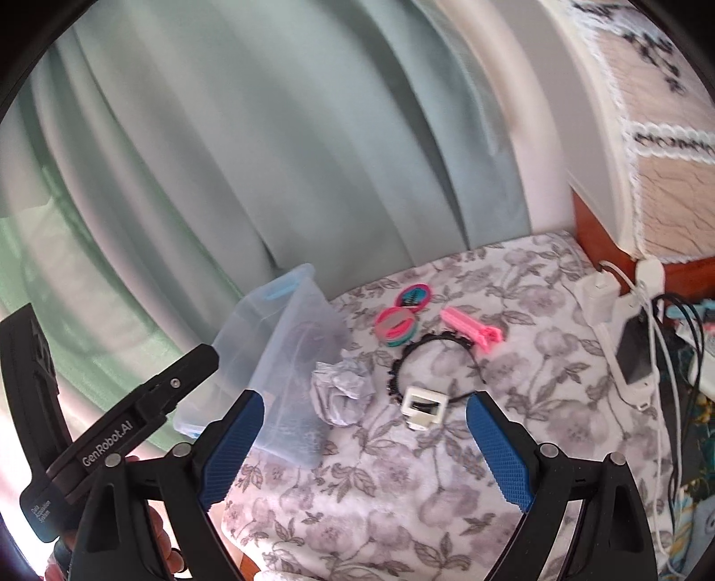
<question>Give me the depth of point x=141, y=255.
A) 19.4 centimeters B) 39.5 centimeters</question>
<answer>B</answer>
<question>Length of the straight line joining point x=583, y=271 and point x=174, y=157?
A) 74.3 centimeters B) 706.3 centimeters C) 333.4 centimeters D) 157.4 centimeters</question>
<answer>A</answer>
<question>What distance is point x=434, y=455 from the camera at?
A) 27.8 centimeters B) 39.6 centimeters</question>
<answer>A</answer>
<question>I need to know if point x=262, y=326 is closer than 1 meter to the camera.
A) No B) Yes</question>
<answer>B</answer>
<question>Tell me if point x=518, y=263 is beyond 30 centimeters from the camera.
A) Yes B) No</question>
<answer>A</answer>
